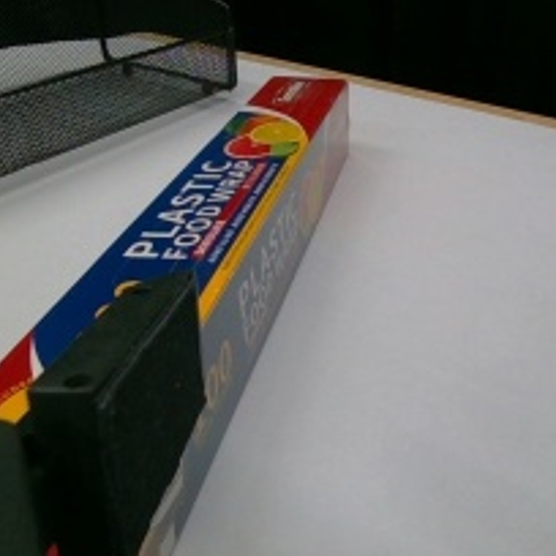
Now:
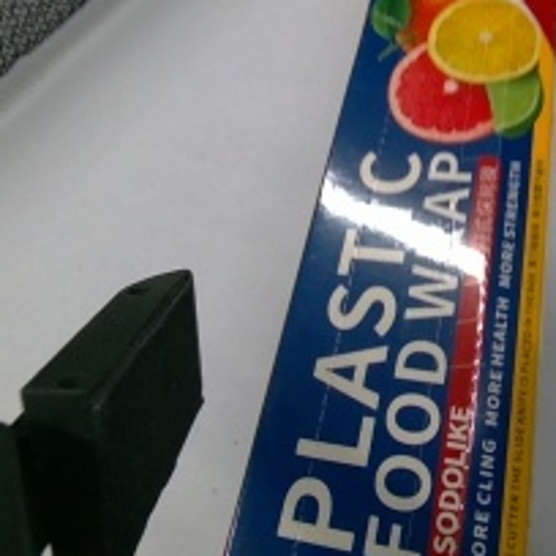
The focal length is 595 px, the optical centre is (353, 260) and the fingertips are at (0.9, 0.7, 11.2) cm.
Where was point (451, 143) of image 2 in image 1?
[247, 158]
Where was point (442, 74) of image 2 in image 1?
[252, 141]
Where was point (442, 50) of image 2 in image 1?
[255, 135]
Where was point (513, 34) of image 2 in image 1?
[291, 130]
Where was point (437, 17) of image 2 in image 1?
[256, 127]
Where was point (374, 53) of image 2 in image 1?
[222, 137]
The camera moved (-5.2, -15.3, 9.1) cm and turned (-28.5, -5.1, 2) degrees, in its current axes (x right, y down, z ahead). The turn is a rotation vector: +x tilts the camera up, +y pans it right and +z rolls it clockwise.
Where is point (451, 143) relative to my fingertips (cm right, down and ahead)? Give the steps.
Same point in image 1: (247, 158)
Lens distortion: small
With the camera's turn undone = (247, 158) rotated by (28.5, 5.1, -2) degrees = (272, -200)
Parallax in y = -200 - 143 = -343 px
Pixels from centre = -200 - 260 = -460 px
Depth = (focal length × move down - pixels from centre × move ahead) / parallax = (595 × (-15.3) - (-460) × 9.1) / (-343) = (-9103.5 - (-4186)) / (-343) = -4917.5 / (-343) = 14.3 cm
Right of the camera = (x - centre x) × depth / focal length = (451 - 353) × 14.3 / 595 = 2.4 cm
Down from the camera = (y - centre y) × depth / focal length = (143 - 260) × 14.3 / 595 = -2.8 cm
Offset = (right, down, depth) - fingertips = (2.4, -2.8, 14.3) - (0.9, 0.7, 11.2) = (1.5, -3.5, 3.1) cm
Between the fingers? no
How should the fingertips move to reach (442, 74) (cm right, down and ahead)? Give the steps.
Same point in image 1: (252, 141)
Lens distortion: small
With the camera's turn undone = (252, 141) rotated by (28.5, 5.1, -2) degrees = (276, -227)
Parallax in y = -227 - 74 = -301 px
Pixels from centre = -227 - 260 = -487 px
Depth = (focal length × move down - pixels from centre × move ahead) / parallax = (595 × (-15.3) - (-487) × 9.1) / (-301) = (-9103.5 - (-4431.7)) / (-301) = -4671.8 / (-301) = 15.5 cm
Right of the camera = (x - centre x) × depth / focal length = (442 - 353) × 15.5 / 595 = 2.3 cm
Down from the camera = (y - centre y) × depth / focal length = (74 - 260) × 15.5 / 595 = -4.8 cm
Offset = (right, down, depth) - fingertips = (2.3, -4.8, 15.5) - (0.9, 0.7, 11.2) = (1.4, -5.5, 4.3) cm
Between the fingers? no
